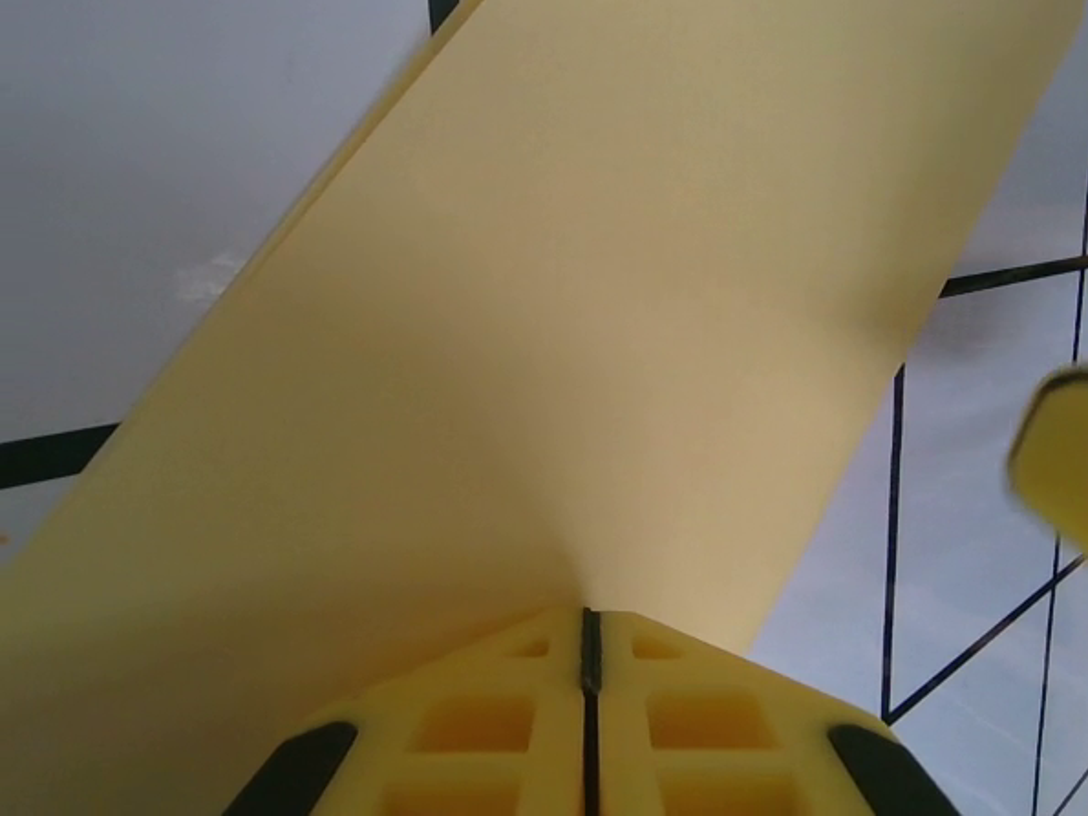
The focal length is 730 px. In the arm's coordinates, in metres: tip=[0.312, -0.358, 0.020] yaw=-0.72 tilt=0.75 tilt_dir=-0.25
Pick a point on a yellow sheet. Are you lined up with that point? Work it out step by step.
Yellow sheet: pixel (567, 344)
Where the gripper would land if lowered vertically: (549, 618)
Error right in the image ≈ 0.002 m
Error up in the image ≈ 0.038 m
Image right, in the arm's axes = (cos(yaw), sin(yaw)) = (cos(-0.72), sin(-0.72)) = (0.752, -0.659)
Image up, in the arm's axes = (-sin(yaw), cos(yaw)) = (0.659, 0.752)
Move = error right × image right + error up × image up = 0.002 × (0.752, -0.659) + 0.038 × (0.659, 0.752) = (0.027, 0.027) m
Target = tip + move = (0.312, -0.358) + (0.027, 0.027) = (0.339, -0.331) m
Distance to move = √(0.027² + 0.027²) = 0.038 m
Lined up (within 0.02 m)? 0.038 ≥ 0.02, so no
